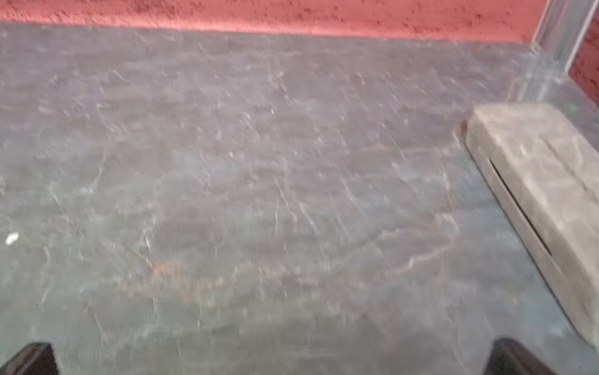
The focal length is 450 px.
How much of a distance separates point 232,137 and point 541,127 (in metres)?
0.23

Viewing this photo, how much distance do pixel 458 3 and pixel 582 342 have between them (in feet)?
1.20

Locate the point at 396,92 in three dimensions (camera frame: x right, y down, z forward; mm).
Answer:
(88, -84, 414)

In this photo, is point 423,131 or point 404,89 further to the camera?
point 404,89

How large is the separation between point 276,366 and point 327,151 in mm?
162

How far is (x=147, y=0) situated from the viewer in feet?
1.57

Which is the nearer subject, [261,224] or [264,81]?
[261,224]

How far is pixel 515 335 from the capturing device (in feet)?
0.84

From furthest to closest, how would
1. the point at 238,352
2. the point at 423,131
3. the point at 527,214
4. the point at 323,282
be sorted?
1. the point at 423,131
2. the point at 527,214
3. the point at 323,282
4. the point at 238,352

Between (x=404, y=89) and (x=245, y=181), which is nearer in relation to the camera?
(x=245, y=181)

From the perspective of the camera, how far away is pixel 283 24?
508 mm

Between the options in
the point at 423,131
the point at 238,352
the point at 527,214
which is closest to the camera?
the point at 238,352

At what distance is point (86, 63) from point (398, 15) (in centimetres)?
34.7

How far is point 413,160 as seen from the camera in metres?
0.35

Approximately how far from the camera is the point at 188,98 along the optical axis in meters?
0.38

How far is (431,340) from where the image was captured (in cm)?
24.9

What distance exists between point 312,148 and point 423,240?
0.10 m

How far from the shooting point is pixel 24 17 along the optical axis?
0.49 m

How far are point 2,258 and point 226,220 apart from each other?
0.434 feet

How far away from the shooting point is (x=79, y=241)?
0.879 feet

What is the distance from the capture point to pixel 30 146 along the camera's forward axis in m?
0.32

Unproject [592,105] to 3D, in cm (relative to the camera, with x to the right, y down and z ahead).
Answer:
(26.1, -7.2, 41.7)

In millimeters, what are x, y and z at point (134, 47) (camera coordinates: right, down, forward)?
(-173, -136, 435)
